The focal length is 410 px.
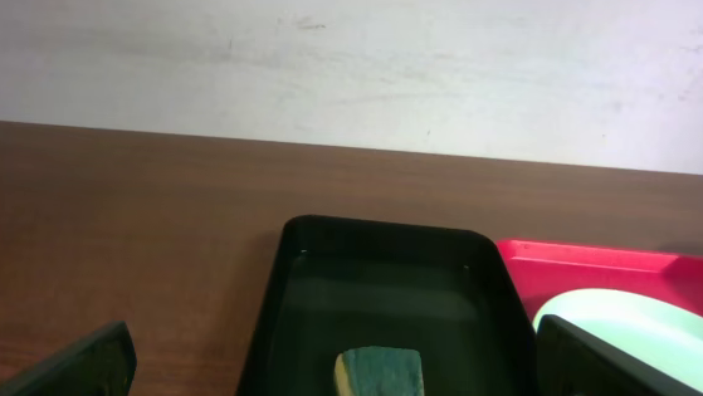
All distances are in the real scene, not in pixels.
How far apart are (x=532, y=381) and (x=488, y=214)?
0.815ft

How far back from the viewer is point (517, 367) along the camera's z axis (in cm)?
28.8

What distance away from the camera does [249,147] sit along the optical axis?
0.591 meters

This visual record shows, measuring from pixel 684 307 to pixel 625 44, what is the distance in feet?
1.203

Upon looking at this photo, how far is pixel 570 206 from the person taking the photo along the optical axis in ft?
1.734

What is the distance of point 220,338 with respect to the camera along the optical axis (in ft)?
0.975

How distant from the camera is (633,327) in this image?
0.341 meters

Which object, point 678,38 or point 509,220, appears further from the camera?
point 678,38

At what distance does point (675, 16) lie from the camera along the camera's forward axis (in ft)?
1.790

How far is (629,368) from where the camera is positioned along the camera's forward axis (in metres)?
0.069

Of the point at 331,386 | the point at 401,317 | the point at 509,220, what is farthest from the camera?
the point at 509,220

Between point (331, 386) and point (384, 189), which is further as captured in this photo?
point (384, 189)

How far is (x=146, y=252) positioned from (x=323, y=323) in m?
0.184

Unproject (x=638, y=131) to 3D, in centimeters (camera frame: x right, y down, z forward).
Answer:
(43.2, -10.1, 62.5)

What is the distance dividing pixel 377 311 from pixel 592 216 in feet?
1.101

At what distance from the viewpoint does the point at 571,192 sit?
56.1 centimetres

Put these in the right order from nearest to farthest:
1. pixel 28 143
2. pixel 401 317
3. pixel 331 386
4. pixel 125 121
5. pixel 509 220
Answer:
pixel 331 386 → pixel 401 317 → pixel 509 220 → pixel 28 143 → pixel 125 121

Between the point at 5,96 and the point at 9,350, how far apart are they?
1.603 feet

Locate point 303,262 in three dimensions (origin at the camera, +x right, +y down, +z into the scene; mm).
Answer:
(-45, 59, 377)

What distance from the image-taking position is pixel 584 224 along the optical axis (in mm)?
494

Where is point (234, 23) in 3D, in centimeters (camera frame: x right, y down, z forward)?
(-15.8, -23.6, 54.2)

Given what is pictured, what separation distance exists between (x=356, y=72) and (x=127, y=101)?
0.339m
